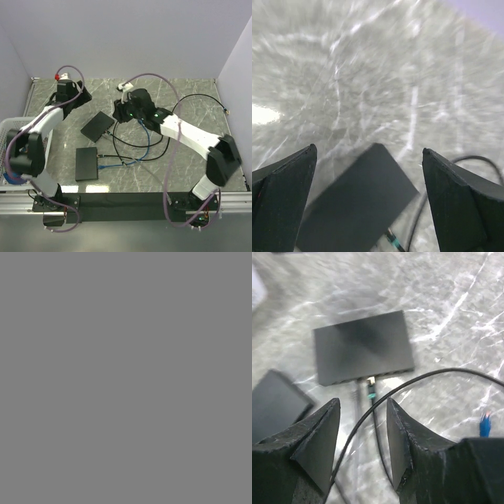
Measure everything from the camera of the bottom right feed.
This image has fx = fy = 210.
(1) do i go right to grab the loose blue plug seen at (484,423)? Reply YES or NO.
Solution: YES
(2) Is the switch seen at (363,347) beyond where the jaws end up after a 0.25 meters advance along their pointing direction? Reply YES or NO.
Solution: NO
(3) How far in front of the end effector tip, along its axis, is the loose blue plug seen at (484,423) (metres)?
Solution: Around 0.06 meters
